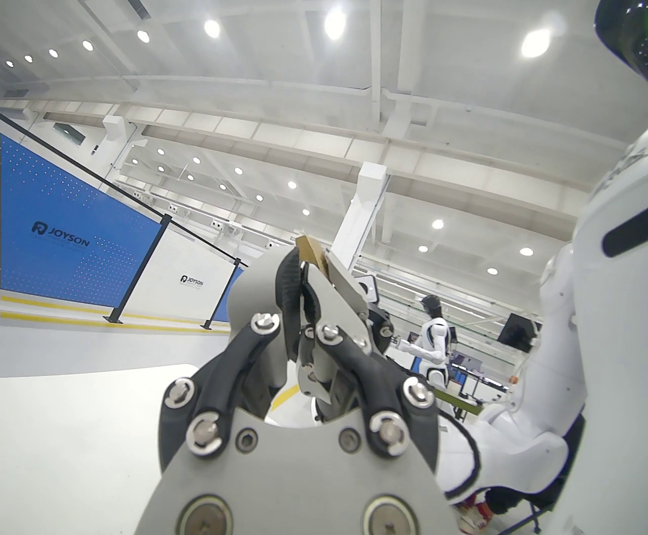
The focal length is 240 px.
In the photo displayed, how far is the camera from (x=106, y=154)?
872.6 cm

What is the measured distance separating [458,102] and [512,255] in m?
4.723

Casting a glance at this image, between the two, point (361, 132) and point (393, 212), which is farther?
point (393, 212)

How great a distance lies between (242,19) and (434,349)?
8184mm

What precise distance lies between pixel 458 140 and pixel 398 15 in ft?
10.773

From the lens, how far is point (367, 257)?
855.1cm

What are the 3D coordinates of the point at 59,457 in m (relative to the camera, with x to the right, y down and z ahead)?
(-0.322, 0.244, 0.276)

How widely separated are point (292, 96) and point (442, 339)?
26.003ft

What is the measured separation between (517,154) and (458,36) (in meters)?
3.247

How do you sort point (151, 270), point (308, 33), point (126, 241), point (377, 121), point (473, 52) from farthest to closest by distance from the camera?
point (377, 121) → point (308, 33) → point (473, 52) → point (151, 270) → point (126, 241)

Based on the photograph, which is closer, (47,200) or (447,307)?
(47,200)

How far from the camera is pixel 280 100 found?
7.402m

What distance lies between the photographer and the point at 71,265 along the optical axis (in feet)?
5.791

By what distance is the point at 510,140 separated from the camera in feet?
18.649

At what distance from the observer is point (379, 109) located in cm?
674.4

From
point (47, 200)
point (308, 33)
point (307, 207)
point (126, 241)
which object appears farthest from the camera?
point (307, 207)

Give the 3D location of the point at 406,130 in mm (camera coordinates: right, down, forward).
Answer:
(2807, -3934, 6677)

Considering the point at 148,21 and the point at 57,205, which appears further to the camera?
the point at 148,21

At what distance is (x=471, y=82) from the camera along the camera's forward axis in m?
5.097

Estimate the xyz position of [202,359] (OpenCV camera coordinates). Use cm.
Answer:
(-104.5, 89.1, 240.8)

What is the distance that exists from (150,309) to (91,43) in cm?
989.3

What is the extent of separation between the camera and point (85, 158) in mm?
8700

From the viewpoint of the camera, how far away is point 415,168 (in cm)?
647.6
